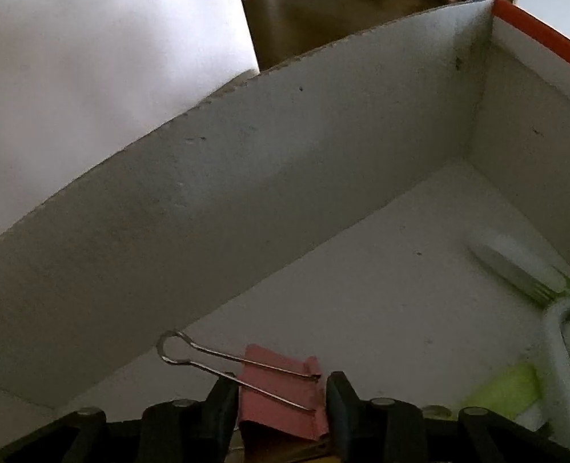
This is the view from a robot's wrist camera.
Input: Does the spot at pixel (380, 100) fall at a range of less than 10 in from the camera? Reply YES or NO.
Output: YES
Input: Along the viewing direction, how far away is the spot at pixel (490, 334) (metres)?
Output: Maybe 0.180 m.
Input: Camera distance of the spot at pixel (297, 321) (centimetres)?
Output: The depth is 19.9 cm.
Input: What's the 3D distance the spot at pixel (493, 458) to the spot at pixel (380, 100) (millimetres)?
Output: Roughly 139 mm.
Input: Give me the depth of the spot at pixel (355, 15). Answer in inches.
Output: Looks like 69.4 in.
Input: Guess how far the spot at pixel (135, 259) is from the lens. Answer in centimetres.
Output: Somewhere near 15.3 cm.
